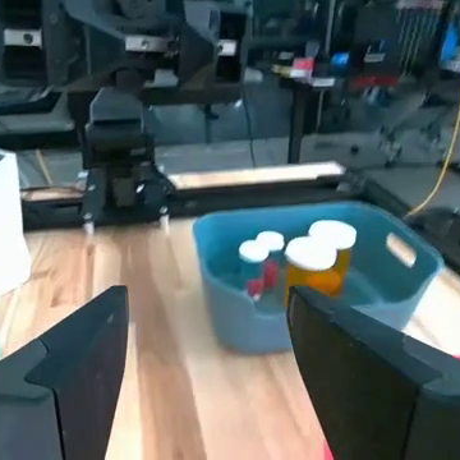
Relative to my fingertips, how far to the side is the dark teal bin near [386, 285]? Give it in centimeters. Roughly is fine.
right 20cm

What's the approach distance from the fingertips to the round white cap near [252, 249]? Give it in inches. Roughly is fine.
approx. 11in

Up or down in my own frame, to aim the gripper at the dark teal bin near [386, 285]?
down

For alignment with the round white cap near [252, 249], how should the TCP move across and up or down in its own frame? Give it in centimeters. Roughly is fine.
right 6cm and down 11cm

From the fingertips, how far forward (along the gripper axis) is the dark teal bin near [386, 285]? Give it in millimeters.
approx. 279mm

